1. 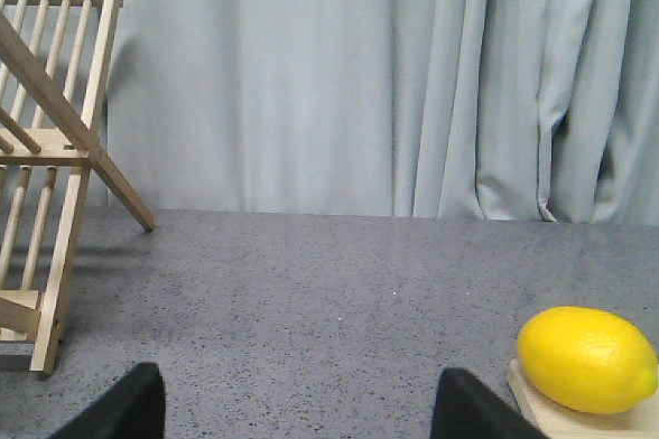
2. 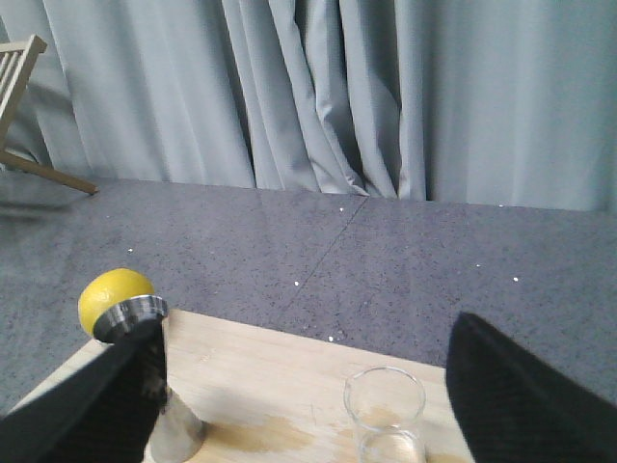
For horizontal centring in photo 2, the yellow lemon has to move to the right.
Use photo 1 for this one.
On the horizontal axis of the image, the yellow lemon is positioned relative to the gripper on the right.
